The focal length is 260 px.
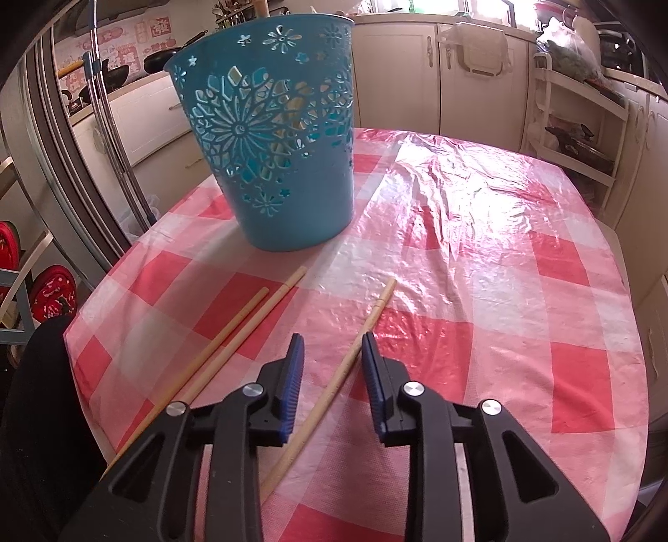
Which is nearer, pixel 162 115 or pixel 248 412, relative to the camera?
pixel 248 412

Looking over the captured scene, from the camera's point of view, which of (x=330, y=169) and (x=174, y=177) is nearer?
(x=330, y=169)

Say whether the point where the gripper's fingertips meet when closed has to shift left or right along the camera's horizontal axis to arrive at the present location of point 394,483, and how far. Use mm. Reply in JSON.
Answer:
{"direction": "right", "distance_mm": 24}

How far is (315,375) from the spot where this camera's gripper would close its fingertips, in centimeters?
1.7

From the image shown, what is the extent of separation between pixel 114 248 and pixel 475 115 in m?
1.233

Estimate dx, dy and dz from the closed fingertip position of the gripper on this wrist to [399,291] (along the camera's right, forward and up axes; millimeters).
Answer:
(39, 22, 29)

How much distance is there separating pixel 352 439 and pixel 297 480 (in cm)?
3.1

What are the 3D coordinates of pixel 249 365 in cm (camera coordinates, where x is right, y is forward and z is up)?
(-4.6, 12.9, -4.7)

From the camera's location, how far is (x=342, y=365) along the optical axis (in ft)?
0.405

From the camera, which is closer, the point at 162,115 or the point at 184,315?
the point at 184,315

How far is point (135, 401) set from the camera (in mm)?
111

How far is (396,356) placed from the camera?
123 millimetres

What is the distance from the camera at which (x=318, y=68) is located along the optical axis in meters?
0.102

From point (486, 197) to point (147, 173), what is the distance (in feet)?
4.018

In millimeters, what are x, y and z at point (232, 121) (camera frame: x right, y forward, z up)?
(-54, 111, 85)

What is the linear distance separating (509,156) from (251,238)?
1.190ft

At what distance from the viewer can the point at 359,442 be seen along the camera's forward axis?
0.095 meters

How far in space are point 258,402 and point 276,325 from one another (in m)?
0.075

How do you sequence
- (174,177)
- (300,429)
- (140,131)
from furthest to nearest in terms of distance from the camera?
(174,177) > (140,131) > (300,429)

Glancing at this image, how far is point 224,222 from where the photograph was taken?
0.233m

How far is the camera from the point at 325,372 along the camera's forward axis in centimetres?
12.2

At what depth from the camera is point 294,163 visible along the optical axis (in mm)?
139

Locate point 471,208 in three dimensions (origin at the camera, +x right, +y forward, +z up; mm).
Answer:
(123, 200, 63)

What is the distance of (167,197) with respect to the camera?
1001 mm

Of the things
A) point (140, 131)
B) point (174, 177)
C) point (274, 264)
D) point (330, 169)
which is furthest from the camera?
point (174, 177)

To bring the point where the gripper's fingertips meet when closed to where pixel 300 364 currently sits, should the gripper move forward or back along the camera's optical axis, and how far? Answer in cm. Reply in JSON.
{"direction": "back", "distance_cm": 1.9}

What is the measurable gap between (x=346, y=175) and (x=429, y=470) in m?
0.172
